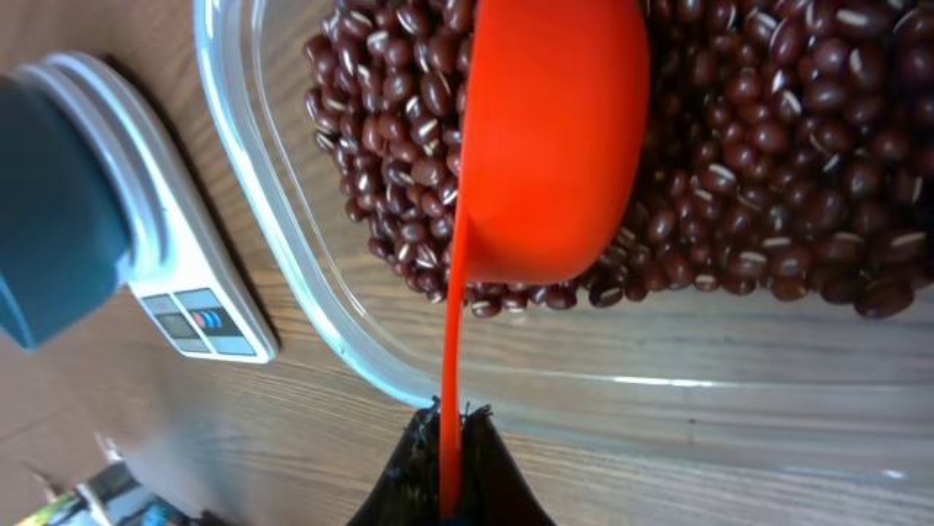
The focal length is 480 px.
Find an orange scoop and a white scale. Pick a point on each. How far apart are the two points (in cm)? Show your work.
Orange scoop: at (559, 67), depth ≈ 8.5 cm
White scale: at (183, 278), depth ≈ 31.0 cm
Difference across the image ≈ 20.7 cm
Depth difference = 31.0 − 8.5 = 22.5 cm
Straight-line distance = √(difference across the image² + depth difference²) = √(20.7² + 22.5²) = 30.6 cm
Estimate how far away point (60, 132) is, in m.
0.25
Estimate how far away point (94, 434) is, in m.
0.92
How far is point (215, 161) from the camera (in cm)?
27.0
